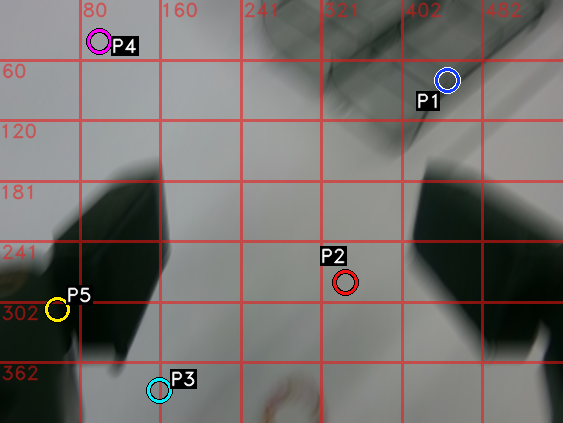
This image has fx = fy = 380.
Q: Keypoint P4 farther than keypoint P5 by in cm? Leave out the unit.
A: 20.6
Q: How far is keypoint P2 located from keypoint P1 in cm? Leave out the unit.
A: 14.4
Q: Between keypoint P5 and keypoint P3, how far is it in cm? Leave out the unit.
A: 11.5
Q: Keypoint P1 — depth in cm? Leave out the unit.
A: 23.6
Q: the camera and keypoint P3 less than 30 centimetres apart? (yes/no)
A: yes
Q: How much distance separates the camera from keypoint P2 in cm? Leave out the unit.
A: 18.3
